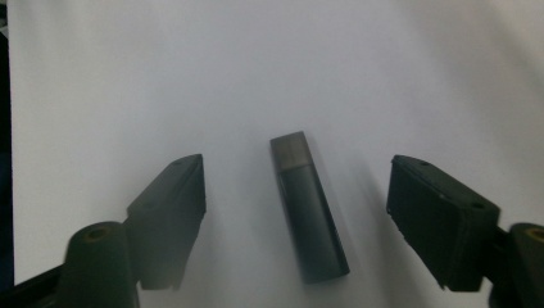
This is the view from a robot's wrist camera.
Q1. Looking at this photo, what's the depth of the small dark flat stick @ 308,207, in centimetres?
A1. about 11.6 cm

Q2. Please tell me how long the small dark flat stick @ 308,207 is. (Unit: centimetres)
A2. about 6.3 cm

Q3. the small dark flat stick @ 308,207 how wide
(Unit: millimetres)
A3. about 18 mm

